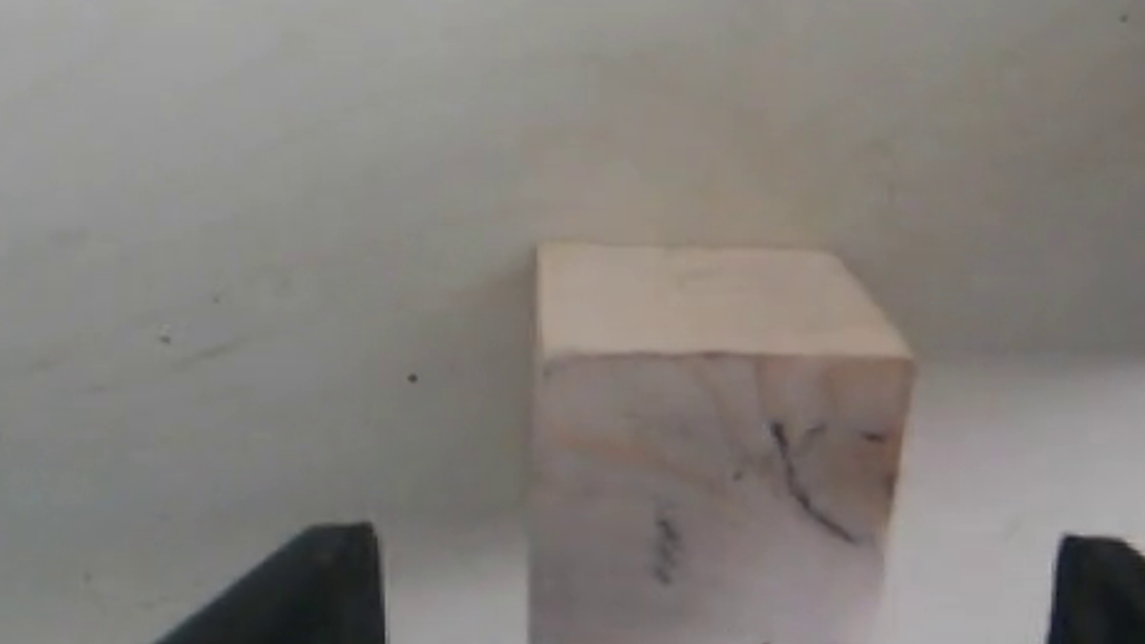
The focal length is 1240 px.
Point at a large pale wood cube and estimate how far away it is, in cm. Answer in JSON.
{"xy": [718, 412], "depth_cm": 13.2}
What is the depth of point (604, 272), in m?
0.154
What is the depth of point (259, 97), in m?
0.152
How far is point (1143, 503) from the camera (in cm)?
19.1
